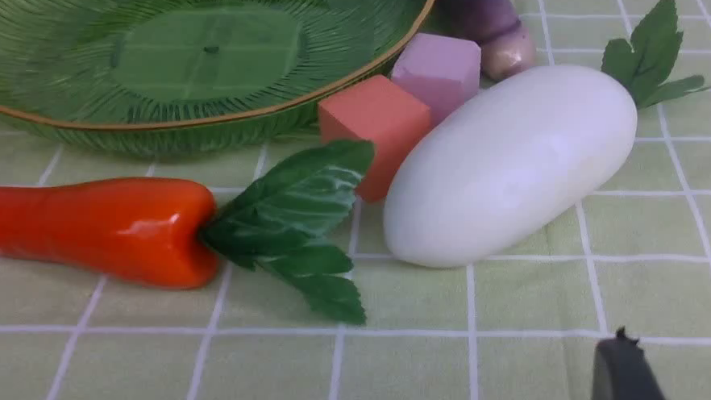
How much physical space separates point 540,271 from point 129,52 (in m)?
0.27

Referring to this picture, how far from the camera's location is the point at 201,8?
0.46 m

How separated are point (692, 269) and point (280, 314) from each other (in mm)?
161

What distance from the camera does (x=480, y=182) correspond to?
26.2 centimetres

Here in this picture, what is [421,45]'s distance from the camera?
34.8 centimetres

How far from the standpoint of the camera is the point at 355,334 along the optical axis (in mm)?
268

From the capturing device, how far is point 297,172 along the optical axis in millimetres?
271

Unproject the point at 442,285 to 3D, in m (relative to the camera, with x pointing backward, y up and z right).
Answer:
(-0.282, -0.033, 0.034)

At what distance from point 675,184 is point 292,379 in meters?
0.19

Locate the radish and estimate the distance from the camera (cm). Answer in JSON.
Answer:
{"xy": [512, 164], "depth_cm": 26.6}

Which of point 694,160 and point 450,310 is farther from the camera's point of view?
point 694,160

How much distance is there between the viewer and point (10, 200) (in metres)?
0.30

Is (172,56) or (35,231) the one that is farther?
(172,56)

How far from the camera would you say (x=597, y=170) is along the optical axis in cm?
28.6

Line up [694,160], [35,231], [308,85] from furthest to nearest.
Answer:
[308,85] → [694,160] → [35,231]

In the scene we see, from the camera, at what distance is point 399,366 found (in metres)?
0.26

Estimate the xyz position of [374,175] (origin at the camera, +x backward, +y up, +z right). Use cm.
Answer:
(-31.0, 1.0, 0.8)

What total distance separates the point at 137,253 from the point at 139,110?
13.1 cm
